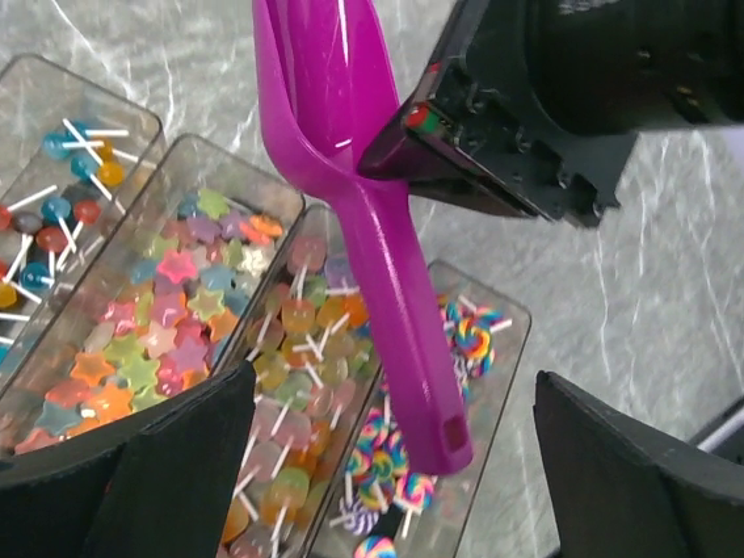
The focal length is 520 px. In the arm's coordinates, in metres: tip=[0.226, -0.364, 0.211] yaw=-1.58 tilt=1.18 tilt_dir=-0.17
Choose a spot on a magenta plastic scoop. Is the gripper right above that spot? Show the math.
Magenta plastic scoop: at (327, 88)
Where the gripper would land: (297, 420)
Offset right in the picture: about -0.021 m, after correcting for the viewing angle (in raw pixels, the point is right of the landing spot)
Offset up in the picture: about 0.115 m
Picture right, in the arm's axes = (cos(yaw), sin(yaw)) = (cos(-1.58), sin(-1.58)) = (-0.009, -1.000)
Picture up, in the arm's axes = (-sin(yaw), cos(yaw)) = (1.000, -0.009)
Move = offset right * picture right + offset up * picture up = -0.021 * (-0.009, -1.000) + 0.115 * (1.000, -0.009) = (0.115, 0.020) m
Target = tip + move = (0.226, -0.364) + (0.115, 0.020) = (0.341, -0.344) m
Length of the move = sqrt(0.115^2 + 0.020^2) = 0.117 m
Lined up (within 0.02 m)? 0.117 >= 0.02, so no
